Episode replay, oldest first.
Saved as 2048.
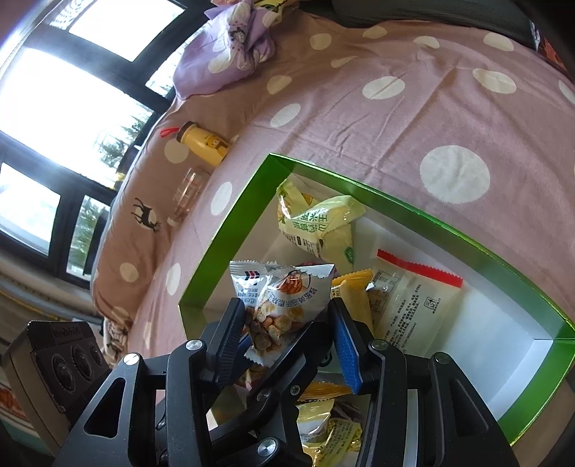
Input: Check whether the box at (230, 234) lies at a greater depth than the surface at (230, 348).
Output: Yes
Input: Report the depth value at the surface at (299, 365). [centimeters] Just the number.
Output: 8.7
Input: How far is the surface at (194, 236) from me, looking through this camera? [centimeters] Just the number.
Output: 43.1
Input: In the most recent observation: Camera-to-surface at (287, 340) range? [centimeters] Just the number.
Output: 10.2
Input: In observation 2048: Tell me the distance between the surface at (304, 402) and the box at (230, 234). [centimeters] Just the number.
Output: 17.5
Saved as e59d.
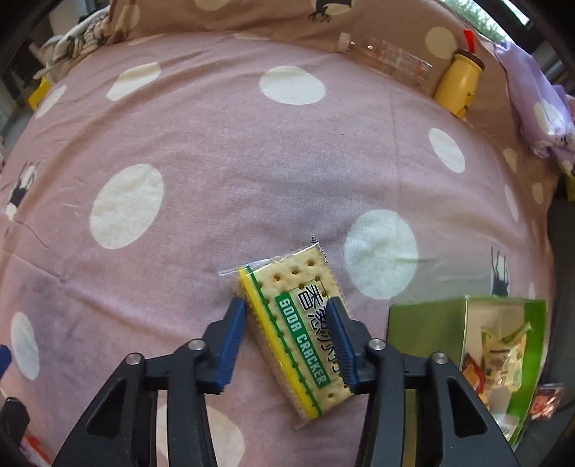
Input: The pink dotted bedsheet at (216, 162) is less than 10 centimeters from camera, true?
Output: No
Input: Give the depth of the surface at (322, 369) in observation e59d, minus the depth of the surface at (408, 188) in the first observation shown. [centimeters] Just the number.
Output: -6.3
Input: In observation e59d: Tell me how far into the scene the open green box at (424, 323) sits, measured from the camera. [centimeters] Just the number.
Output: 10.7
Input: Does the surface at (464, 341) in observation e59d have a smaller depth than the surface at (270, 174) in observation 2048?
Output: Yes
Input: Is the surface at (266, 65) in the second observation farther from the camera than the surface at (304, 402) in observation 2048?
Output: Yes
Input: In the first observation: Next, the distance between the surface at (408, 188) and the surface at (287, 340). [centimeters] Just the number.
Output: 16.6
